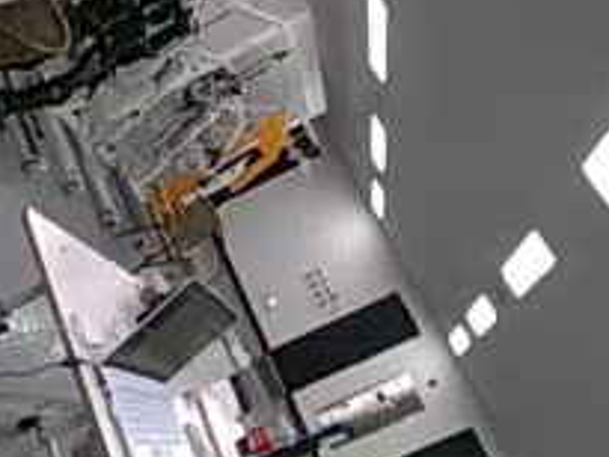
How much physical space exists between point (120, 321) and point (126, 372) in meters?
0.18

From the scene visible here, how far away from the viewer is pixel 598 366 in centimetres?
503.3

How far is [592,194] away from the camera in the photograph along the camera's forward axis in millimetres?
3954

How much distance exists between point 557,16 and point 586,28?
8.22 inches

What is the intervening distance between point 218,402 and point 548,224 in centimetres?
341.5

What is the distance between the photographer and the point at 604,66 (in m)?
3.25

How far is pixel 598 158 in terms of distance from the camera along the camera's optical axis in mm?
3487

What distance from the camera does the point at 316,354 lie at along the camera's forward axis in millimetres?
8553

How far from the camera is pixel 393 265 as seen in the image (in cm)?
861.0

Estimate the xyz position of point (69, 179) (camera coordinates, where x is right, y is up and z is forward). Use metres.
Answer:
(-1.457, 0.307, 3.841)

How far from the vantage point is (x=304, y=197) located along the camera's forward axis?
8556mm

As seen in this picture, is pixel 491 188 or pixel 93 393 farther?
pixel 491 188

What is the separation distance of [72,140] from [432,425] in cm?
622.6

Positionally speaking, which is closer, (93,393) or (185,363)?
(93,393)

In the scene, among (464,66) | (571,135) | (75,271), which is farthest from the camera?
(464,66)

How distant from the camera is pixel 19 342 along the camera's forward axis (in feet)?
7.74

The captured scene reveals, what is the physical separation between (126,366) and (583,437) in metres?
5.77

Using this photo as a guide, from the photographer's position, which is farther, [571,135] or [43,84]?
[571,135]

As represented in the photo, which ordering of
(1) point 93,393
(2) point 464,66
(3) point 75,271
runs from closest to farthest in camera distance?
(1) point 93,393, (3) point 75,271, (2) point 464,66

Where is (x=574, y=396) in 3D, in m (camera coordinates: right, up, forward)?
(2.177, -1.387, 5.763)

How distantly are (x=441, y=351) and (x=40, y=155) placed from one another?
6477 mm

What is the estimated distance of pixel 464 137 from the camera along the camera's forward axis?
5.32m

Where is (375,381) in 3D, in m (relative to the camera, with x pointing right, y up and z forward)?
(0.879, -1.981, 8.616)
